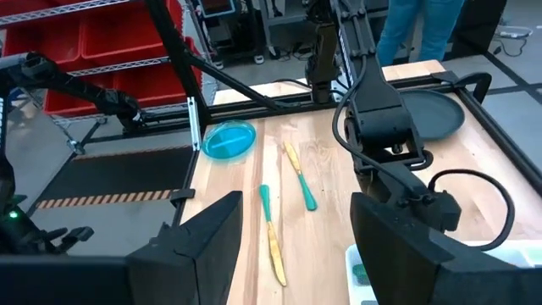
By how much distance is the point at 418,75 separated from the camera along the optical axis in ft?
2.716

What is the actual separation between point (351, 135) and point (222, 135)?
53.0 centimetres

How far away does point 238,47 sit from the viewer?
10.457 feet

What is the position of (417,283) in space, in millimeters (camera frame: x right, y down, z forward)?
(35, 31, 66)

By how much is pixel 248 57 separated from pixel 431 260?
11.083 ft

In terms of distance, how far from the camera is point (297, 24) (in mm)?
3035

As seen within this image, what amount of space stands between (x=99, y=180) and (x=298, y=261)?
86.34 inches

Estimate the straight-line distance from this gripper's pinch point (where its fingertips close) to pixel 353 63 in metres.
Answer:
0.300

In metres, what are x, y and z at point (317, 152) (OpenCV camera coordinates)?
(0.112, -0.004, 0.702)

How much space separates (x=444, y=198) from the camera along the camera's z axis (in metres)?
0.371

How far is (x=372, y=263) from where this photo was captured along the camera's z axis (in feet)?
0.292

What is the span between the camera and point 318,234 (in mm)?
543

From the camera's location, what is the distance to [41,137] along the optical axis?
2847 mm

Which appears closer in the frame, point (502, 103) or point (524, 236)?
point (524, 236)

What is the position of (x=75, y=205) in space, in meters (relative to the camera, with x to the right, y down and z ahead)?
(-1.464, 0.385, 2.026)

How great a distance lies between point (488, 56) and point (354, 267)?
284.4 centimetres

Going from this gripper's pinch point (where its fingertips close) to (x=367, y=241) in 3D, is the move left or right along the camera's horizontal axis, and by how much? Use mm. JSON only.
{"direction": "right", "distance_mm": 21}

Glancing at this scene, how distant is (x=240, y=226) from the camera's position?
0.097 m

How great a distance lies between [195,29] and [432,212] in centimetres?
250.6

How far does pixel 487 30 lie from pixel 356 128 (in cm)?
285.8

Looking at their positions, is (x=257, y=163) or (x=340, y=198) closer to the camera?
(x=340, y=198)

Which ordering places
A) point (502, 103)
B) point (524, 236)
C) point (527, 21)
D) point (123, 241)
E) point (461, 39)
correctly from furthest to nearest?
1. point (527, 21)
2. point (461, 39)
3. point (502, 103)
4. point (123, 241)
5. point (524, 236)

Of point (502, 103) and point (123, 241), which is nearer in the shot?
point (123, 241)

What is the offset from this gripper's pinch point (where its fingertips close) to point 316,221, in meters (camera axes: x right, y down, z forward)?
(0.078, 0.120, 0.454)

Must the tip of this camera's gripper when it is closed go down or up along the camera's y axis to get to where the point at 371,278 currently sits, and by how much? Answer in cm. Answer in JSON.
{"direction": "down", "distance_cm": 2.1}

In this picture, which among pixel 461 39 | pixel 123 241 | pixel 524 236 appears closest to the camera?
pixel 524 236

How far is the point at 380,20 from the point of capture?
240.2cm
